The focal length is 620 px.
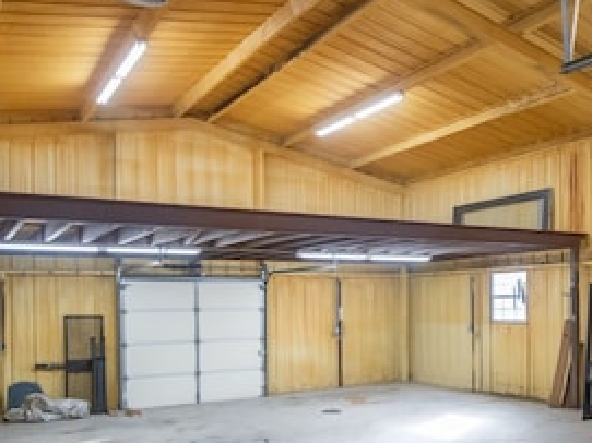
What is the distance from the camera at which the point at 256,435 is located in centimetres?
932

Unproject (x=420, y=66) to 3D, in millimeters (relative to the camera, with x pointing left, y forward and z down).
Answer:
(-2087, 10278, -2478)

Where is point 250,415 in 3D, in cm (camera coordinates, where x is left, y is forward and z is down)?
(81, 1122, 360)

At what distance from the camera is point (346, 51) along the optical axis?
33.5 ft

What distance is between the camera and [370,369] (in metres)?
15.0

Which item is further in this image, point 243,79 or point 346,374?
point 346,374

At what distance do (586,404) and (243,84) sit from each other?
27.1 ft

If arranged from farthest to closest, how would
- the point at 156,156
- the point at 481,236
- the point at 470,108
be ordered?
1. the point at 156,156
2. the point at 470,108
3. the point at 481,236

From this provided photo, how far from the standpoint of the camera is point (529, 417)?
31.7 ft

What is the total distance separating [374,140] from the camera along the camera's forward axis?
1383 centimetres

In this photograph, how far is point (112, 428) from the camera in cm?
1054

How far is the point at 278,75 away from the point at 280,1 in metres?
2.50

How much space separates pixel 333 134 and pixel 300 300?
388 cm

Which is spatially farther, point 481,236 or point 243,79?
point 243,79

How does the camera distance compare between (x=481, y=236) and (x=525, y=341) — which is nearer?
(x=481, y=236)

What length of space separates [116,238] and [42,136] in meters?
3.69

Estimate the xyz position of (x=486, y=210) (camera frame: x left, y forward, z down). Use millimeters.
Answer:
(-4208, 13208, -232)

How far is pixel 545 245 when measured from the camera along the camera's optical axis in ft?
34.0

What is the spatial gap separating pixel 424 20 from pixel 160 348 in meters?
8.28

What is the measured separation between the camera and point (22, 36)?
915 cm

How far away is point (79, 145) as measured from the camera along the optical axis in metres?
13.1

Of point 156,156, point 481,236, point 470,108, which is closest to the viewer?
point 481,236

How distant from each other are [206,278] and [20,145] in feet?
13.7
